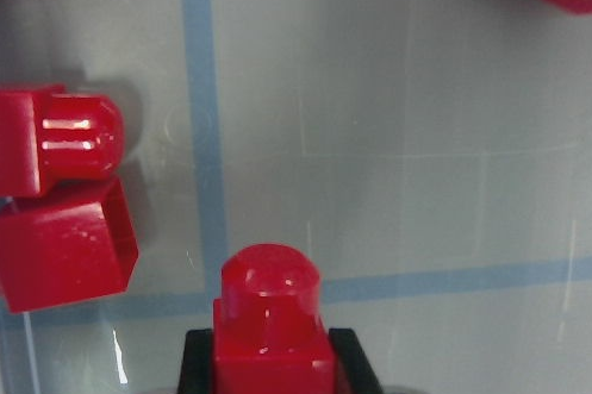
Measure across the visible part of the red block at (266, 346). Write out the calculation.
Actual size ~ 2.9 cm
Endpoints: (213, 346), (330, 346)
Apparent size = 330 - 213 = 117 px
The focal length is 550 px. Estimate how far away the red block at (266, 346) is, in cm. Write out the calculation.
Distance from the camera = focal length * actual size / apparent size = 550 * 2.9 / 117 = 13.6 cm
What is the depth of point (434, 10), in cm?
19.1
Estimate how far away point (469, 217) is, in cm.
20.9
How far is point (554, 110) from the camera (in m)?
0.201
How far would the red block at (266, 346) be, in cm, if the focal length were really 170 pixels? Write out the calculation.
Distance from the camera = focal length * actual size / apparent size = 170 * 2.9 / 117 = 4.2 cm
